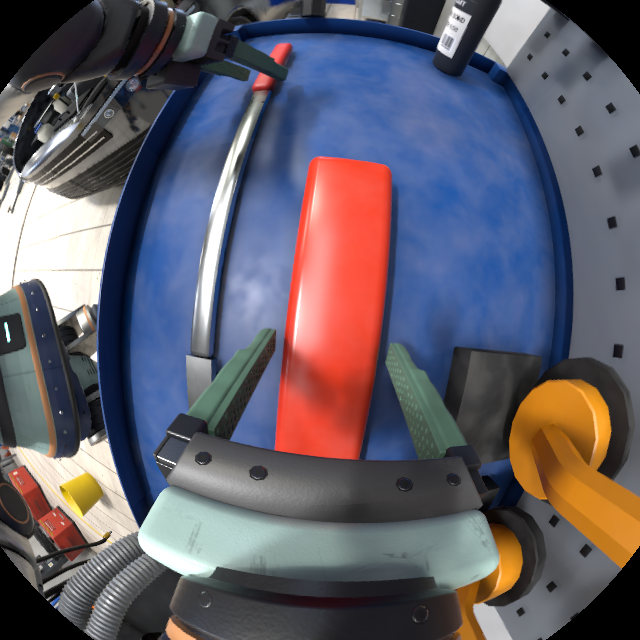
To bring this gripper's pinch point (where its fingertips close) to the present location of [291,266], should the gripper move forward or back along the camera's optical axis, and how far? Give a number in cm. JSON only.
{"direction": "forward", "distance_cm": 2.3}

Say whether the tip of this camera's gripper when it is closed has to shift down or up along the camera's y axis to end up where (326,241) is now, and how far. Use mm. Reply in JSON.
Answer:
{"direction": "up", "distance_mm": 74}

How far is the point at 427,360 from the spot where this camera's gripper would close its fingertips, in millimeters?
89

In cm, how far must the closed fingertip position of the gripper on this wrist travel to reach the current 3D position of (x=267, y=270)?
8.3

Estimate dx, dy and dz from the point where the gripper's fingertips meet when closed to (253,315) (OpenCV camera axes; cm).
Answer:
(-6.4, -2.3, 2.4)

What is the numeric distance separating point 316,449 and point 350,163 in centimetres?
22.4

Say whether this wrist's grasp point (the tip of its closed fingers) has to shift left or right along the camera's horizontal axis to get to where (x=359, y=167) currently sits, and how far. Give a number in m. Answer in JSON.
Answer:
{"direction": "right", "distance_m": 0.022}

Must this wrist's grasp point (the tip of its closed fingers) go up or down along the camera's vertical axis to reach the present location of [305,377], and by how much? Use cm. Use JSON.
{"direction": "down", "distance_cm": 2.1}

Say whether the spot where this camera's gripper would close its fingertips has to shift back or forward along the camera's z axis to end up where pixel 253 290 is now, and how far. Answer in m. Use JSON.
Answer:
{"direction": "forward", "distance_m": 0.024}

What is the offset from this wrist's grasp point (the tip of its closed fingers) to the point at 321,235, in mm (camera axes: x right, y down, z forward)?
(-8, -79, -8)

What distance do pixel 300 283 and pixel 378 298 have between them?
55 mm

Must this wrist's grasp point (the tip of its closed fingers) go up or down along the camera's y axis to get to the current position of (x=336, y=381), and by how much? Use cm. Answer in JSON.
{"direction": "down", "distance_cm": 2.4}

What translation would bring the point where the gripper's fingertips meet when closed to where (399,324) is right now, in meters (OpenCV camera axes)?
(0.057, -0.015, 0.021)

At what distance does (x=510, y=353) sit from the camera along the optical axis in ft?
0.53

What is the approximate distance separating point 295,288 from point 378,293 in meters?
0.06

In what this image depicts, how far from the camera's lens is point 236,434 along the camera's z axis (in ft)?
0.64

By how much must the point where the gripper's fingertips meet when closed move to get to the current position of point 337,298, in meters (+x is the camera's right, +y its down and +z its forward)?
(0.003, -0.034, -0.008)

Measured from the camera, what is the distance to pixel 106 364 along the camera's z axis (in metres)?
0.17

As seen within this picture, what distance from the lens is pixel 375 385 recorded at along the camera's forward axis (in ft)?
0.62

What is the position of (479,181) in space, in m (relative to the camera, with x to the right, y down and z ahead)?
(0.172, -0.149, 0.183)
